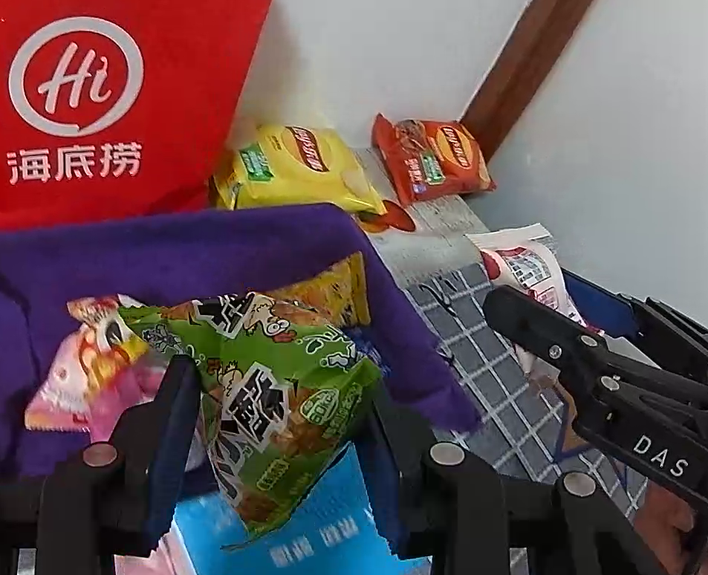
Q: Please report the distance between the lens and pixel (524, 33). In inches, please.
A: About 21.5 in.
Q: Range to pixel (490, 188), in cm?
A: About 65.1 cm.
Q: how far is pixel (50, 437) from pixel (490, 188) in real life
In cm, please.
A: About 62.5 cm.
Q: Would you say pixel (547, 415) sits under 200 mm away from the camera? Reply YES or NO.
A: NO.
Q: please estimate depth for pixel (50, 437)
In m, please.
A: About 0.218 m.
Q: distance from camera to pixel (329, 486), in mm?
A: About 229 mm.
